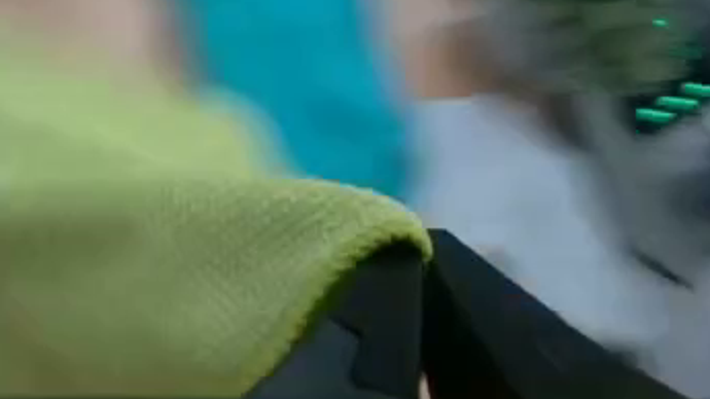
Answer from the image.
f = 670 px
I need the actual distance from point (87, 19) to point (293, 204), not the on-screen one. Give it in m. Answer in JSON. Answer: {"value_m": 0.222}
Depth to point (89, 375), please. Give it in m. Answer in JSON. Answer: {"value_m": 0.129}
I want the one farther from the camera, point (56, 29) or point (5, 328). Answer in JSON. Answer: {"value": "point (56, 29)"}
